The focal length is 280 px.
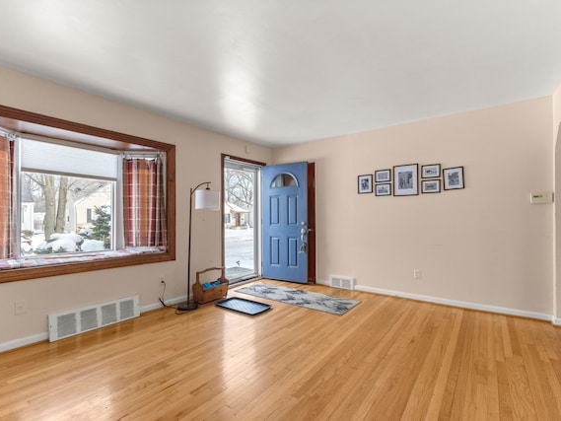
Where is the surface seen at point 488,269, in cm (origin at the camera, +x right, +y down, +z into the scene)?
(255, 72, 336)

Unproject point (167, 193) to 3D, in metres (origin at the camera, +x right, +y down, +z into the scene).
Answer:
(-1.49, -0.22, 3.83)

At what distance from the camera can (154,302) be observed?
3656mm

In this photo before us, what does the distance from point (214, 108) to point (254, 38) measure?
155 cm

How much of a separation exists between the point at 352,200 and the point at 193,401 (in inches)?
137

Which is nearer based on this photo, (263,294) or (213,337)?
(213,337)

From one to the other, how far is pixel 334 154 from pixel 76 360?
13.4 feet

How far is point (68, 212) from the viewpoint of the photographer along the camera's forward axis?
3.41m

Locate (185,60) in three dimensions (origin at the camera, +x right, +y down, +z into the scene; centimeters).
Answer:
(-78, -125, 241)

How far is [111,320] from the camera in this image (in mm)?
3218

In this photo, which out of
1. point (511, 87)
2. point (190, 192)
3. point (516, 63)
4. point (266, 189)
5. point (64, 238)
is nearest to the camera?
point (516, 63)

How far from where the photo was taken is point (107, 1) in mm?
1747

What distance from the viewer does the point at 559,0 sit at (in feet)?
5.38

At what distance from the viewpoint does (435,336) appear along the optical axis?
2.72 m

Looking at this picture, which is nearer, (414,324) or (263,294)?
(414,324)

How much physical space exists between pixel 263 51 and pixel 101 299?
9.93 feet

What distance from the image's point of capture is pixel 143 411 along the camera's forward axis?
5.80ft

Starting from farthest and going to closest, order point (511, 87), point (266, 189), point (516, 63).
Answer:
point (266, 189) → point (511, 87) → point (516, 63)

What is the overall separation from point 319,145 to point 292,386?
3794mm

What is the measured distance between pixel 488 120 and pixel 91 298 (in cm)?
500

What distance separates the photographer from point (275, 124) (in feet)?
13.4

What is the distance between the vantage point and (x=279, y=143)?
5.17m

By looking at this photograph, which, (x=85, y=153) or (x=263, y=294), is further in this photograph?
(x=263, y=294)
